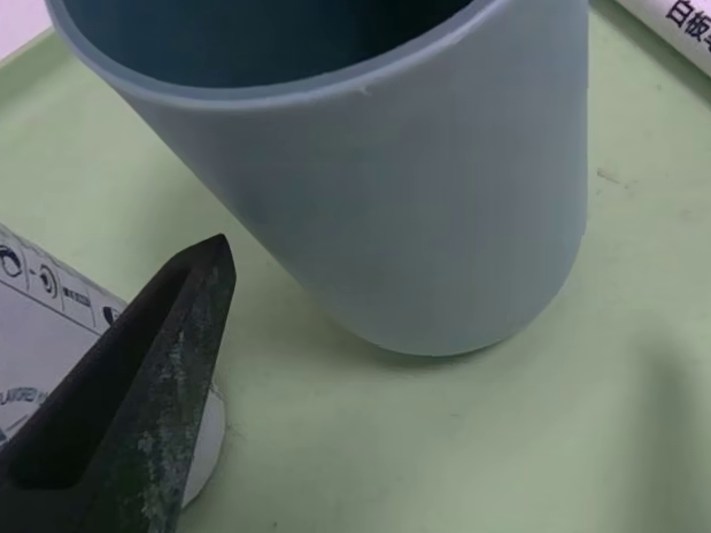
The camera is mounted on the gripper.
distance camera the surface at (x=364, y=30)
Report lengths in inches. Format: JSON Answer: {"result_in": 6.2}
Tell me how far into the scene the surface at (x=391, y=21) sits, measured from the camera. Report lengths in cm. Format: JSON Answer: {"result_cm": 15.7}
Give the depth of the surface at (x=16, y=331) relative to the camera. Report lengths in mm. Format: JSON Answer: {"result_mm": 120}
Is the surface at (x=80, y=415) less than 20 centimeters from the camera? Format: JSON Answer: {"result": true}
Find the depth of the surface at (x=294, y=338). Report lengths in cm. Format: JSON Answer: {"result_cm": 19.0}
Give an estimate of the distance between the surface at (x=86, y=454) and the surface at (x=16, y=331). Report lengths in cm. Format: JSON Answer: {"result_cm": 4.2}
